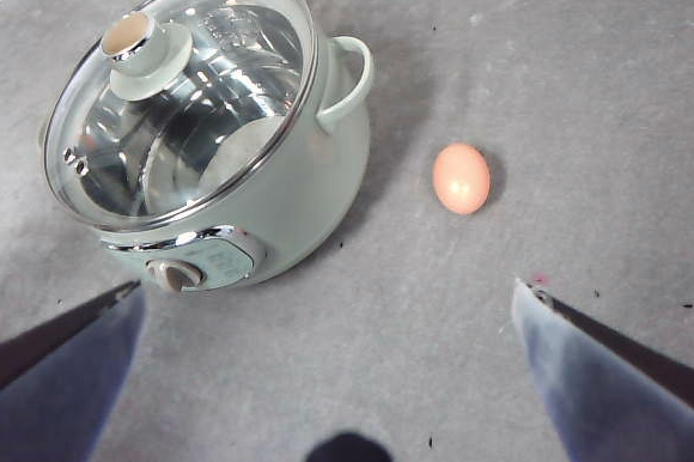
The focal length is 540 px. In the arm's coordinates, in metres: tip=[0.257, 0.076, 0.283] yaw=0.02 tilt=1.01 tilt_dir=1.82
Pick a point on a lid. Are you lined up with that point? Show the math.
Lid: pixel (183, 98)
Going straight down, the gripper lands at: (480, 458)
Offset right in the image ≈ -0.220 m
Offset up in the image ≈ 0.296 m
Image right, in the arm's axes = (cos(yaw), sin(yaw)) = (cos(0.02), sin(0.02)) = (1.000, 0.020)
Image up, in the arm's axes = (-sin(yaw), cos(yaw)) = (-0.020, 1.000)
Move = offset right × image right + offset up × image up = -0.220 × (1.000, 0.020) + 0.296 × (-0.020, 1.000) = (-0.226, 0.292) m
New position = tip + move = (0.257, 0.076) + (-0.226, 0.292) = (0.031, 0.368) m
Distance to move = √((-0.226)² + 0.292²) = 0.369 m
Lined up (within 0.02 m)? 0.369 ≥ 0.02, so no
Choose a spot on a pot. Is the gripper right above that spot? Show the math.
Pot: pixel (274, 206)
Going straight down, the gripper lands at: (480, 458)
Offset right in the image ≈ -0.109 m
Offset up in the image ≈ 0.148 m
Image right, in the arm's axes = (cos(yaw), sin(yaw)) = (cos(0.02), sin(0.02)) = (1.000, 0.020)
Image up, in the arm's axes = (-sin(yaw), cos(yaw)) = (-0.020, 1.000)
Move = offset right × image right + offset up × image up = -0.109 × (1.000, 0.020) + 0.148 × (-0.020, 1.000) = (-0.112, 0.146) m
New position = tip + move = (0.257, 0.076) + (-0.112, 0.146) = (0.145, 0.222) m
Distance to move = √((-0.112)² + 0.146²) = 0.184 m
Lined up (within 0.02 m)? 0.184 ≥ 0.02, so no
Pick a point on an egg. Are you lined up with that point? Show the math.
Egg: pixel (463, 178)
Going straight down, the gripper lands at: (480, 458)
Offset right in the image ≈ 0.018 m (as if seen from straight overhead; perspective puts the point's pixel left of the landing spot)
Offset up in the image ≈ 0.181 m
Image right, in the arm's axes = (cos(yaw), sin(yaw)) = (cos(0.02), sin(0.02)) = (1.000, 0.020)
Image up, in the arm's axes = (-sin(yaw), cos(yaw)) = (-0.020, 1.000)
Move = offset right × image right + offset up × image up = 0.018 × (1.000, 0.020) + 0.181 × (-0.020, 1.000) = (0.014, 0.181) m
New position = tip + move = (0.257, 0.076) + (0.014, 0.181) = (0.271, 0.257) m
Distance to move = √(0.014² + 0.181²) = 0.182 m
Lined up (within 0.02 m)? 0.182 ≥ 0.02, so no
